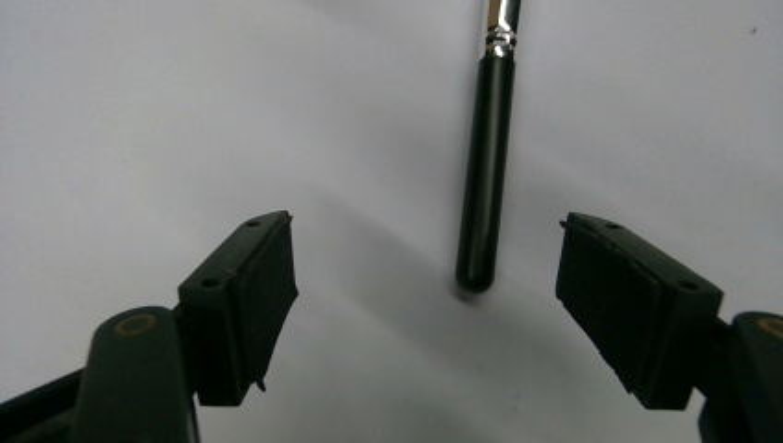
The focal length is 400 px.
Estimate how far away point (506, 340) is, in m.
0.128
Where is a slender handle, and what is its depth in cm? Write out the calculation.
Location: (482, 203)
Opposite edges: (473, 291), (497, 57)
Size in pixels = sqrt((497 - 473)**2 + (291 - 57)**2) = 235 px
Real size ~ 7.5 cm
Depth = focal length * real size / size in pixels = 400 * 7.5 / 235 = 12.8 cm
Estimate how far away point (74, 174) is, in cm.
13.8
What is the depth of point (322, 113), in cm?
13.9
